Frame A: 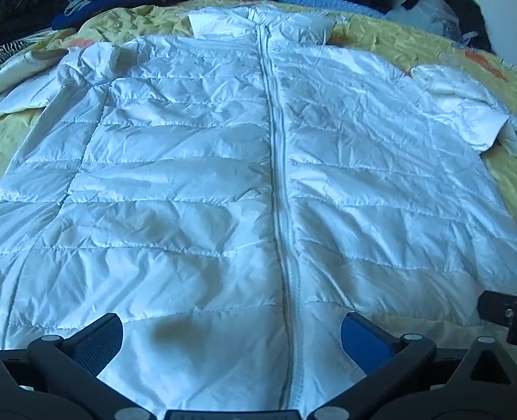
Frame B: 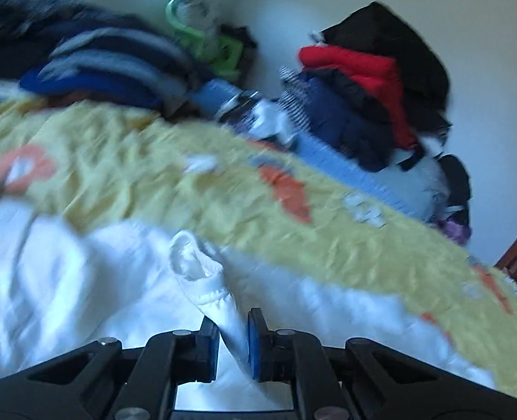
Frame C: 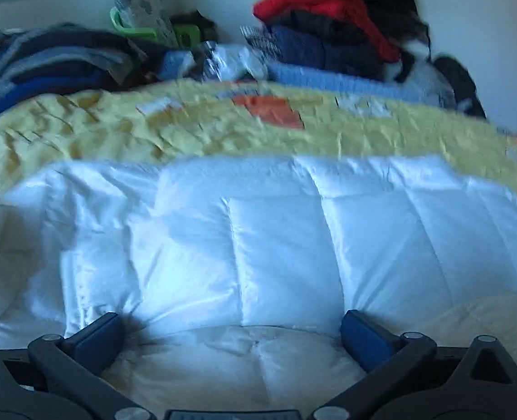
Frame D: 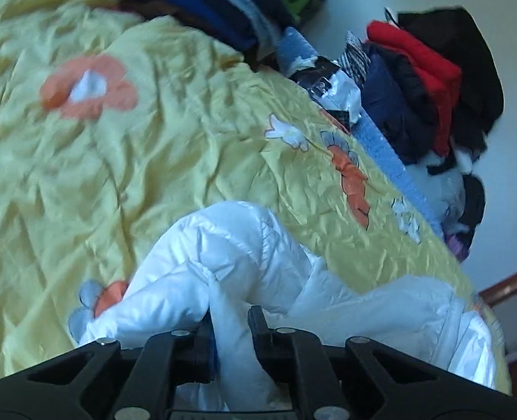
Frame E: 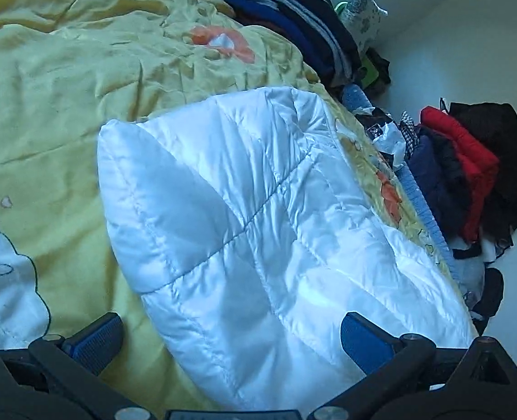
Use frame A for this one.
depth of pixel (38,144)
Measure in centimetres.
About 29.0 cm from the camera.

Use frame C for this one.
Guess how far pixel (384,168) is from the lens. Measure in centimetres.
The camera is 23.0 cm from pixel (384,168).

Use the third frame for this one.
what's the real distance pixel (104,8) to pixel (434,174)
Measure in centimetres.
The distance is about 227.3 cm.

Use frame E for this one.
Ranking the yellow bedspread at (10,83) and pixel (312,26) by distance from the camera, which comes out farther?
That's pixel (312,26).

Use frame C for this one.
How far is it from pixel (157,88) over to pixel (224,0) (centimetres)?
~210.6 cm

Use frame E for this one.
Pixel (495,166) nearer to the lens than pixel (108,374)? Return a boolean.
false

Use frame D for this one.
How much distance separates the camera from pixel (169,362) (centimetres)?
Depth: 7.8 cm.

